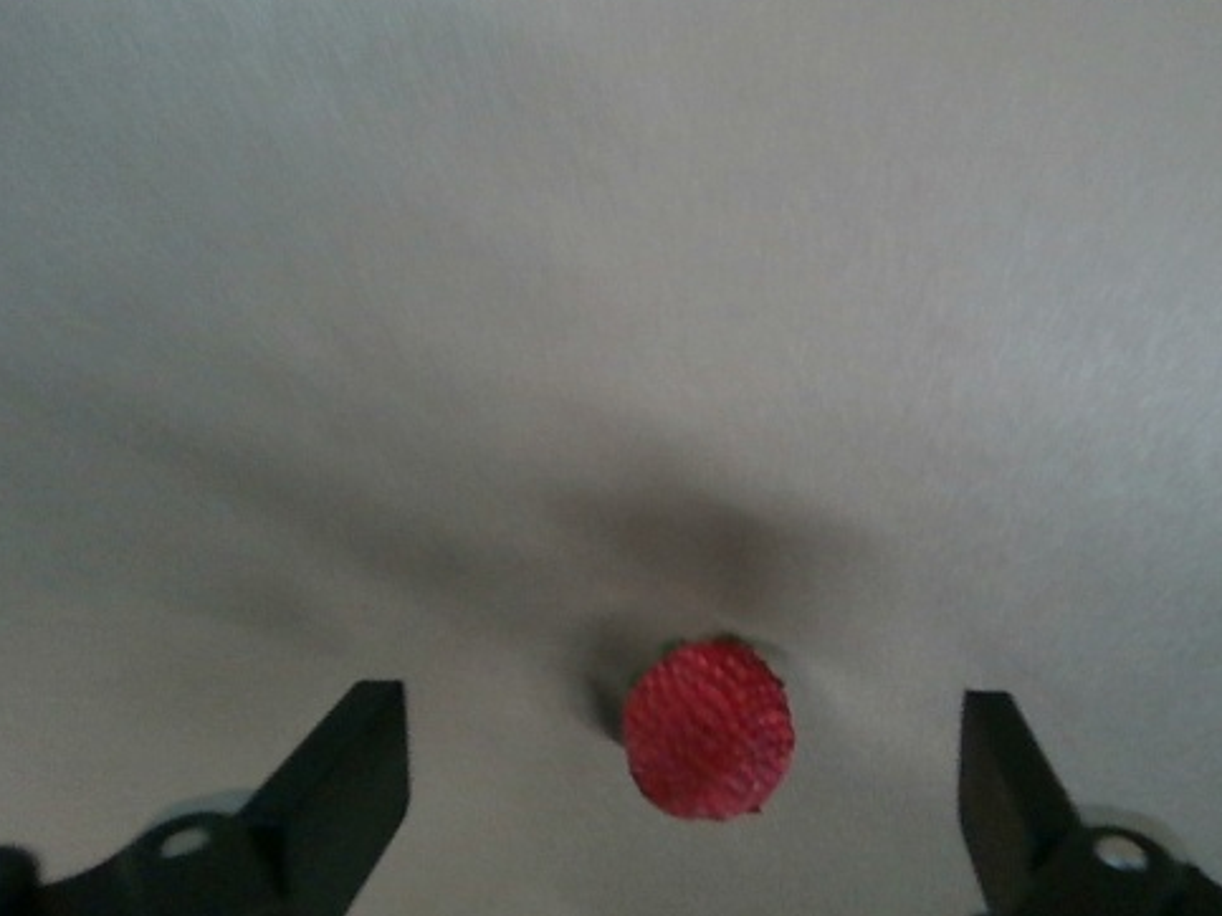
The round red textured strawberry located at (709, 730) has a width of 2.9 centimetres.
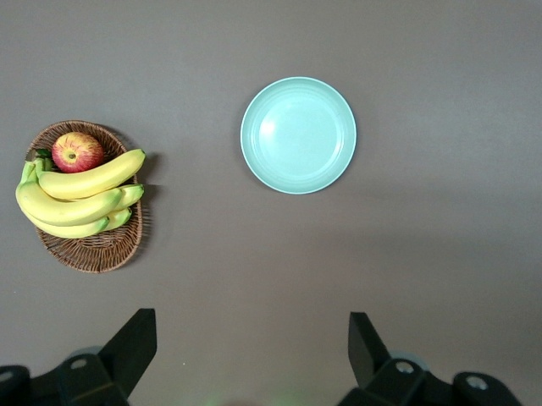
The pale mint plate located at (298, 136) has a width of 20.0 centimetres.
